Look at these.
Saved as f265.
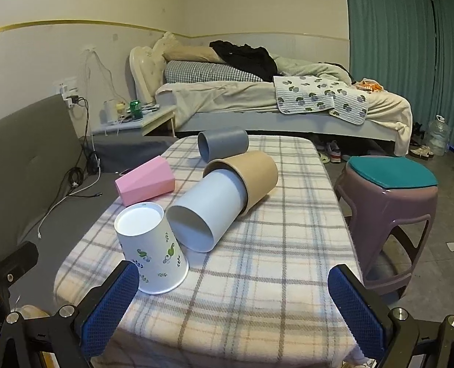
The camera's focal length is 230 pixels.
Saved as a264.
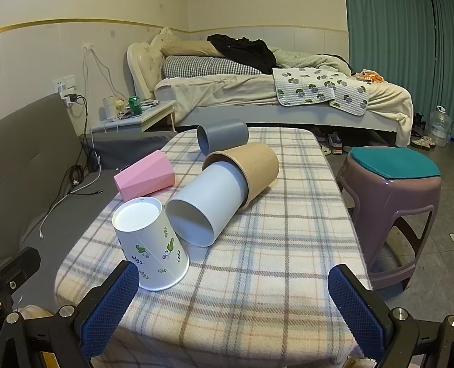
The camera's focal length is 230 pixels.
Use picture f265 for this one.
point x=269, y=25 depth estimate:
2.37 meters.
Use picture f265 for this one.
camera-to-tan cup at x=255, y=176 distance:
0.31 meters.
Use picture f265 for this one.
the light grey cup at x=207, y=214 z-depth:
0.24 meters.
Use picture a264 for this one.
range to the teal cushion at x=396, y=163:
0.50 meters.
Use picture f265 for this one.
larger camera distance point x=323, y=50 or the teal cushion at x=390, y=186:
Point x=323, y=50.
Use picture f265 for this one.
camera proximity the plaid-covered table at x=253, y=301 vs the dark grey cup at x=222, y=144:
The plaid-covered table.
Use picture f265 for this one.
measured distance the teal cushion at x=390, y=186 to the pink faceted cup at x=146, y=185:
0.54 meters.
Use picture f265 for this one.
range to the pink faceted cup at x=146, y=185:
0.36 meters.
